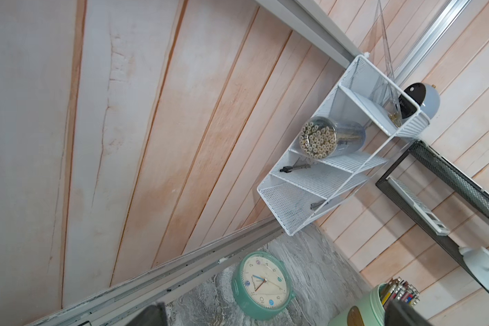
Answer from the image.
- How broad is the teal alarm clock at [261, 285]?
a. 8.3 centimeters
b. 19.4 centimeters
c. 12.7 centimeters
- c
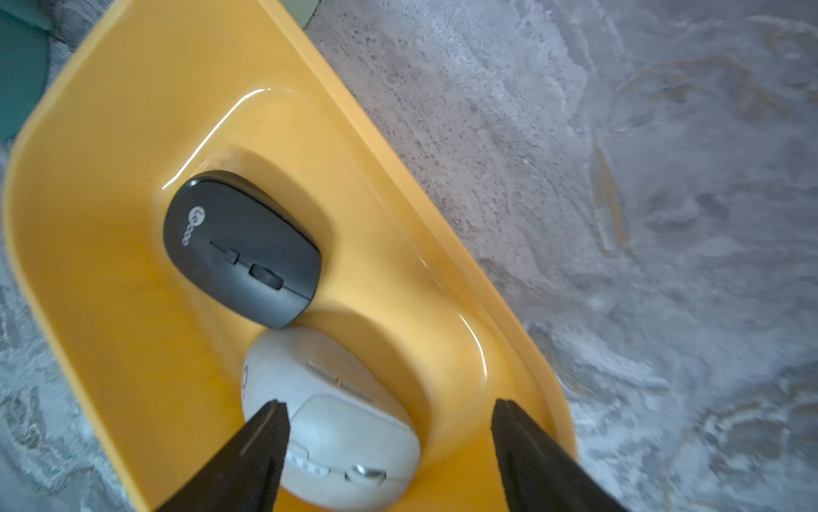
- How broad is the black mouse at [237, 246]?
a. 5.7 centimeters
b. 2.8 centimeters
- a
